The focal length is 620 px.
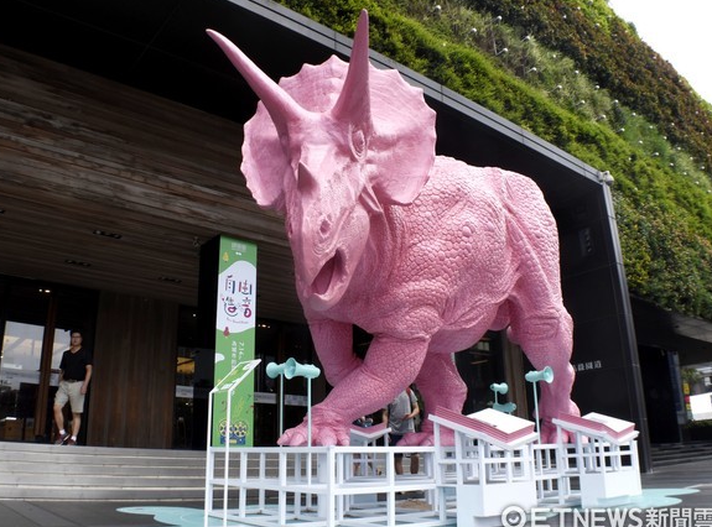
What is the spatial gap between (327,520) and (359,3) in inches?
247

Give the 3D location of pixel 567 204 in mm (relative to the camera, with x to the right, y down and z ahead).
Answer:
(3445, -956, 10065)

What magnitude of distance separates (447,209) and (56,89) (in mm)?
4813

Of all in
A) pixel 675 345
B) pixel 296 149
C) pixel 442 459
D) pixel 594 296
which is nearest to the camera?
pixel 296 149

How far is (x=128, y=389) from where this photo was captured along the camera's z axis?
34.6 ft

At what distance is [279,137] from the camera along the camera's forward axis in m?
3.32

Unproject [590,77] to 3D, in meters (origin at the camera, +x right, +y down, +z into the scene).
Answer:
(4.97, -3.96, 13.17)

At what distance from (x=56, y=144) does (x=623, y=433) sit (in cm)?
607

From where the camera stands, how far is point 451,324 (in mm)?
4131

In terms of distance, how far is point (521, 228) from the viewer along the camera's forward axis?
4.69 metres

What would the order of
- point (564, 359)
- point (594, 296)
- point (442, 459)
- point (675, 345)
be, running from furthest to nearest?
point (675, 345) → point (594, 296) → point (564, 359) → point (442, 459)

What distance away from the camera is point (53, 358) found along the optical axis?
10156mm

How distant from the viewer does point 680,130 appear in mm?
15665

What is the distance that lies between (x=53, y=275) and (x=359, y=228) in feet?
27.2

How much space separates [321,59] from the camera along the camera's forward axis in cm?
649

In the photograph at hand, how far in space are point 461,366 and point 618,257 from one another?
3.76 m

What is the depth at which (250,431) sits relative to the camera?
7149mm

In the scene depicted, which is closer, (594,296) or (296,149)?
(296,149)

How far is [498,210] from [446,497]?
6.51 ft

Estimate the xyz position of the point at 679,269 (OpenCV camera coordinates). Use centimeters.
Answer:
(633, 11, 1211)

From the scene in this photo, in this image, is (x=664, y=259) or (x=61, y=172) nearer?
(x=61, y=172)

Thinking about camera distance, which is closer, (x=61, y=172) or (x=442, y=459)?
(x=442, y=459)

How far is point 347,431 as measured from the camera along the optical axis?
3.43 m
